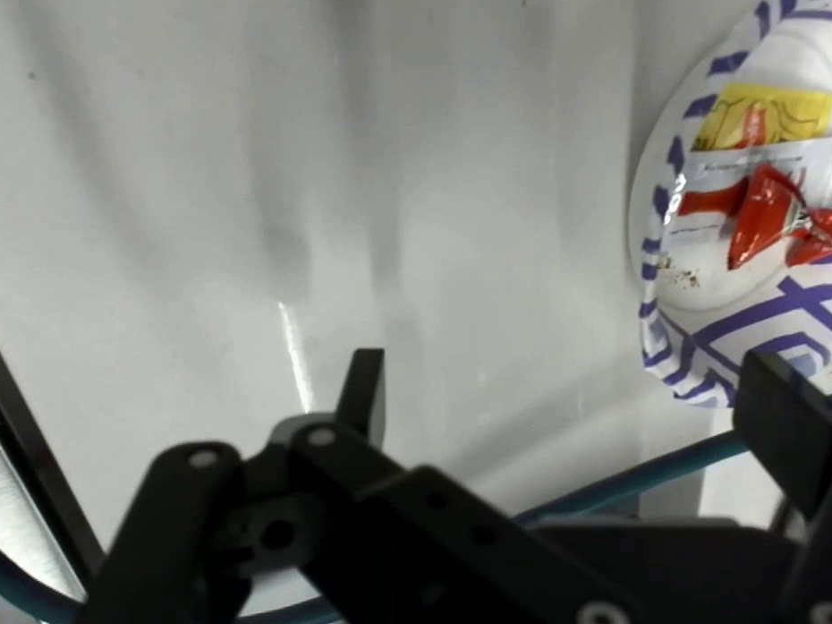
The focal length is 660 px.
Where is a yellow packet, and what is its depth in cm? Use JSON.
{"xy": [761, 115], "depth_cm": 21.6}
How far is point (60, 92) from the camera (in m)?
0.134
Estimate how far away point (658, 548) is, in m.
0.091
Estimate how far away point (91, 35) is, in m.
0.132
